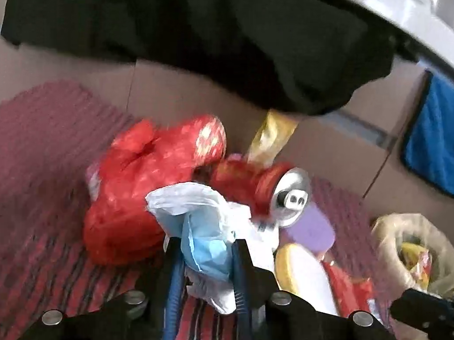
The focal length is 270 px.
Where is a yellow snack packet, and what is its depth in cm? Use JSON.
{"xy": [277, 128], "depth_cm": 36.2}
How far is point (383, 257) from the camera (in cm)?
31.6
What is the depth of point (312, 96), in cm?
33.2
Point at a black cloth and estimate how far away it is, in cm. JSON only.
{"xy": [280, 46], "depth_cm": 30.5}
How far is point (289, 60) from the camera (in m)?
0.311
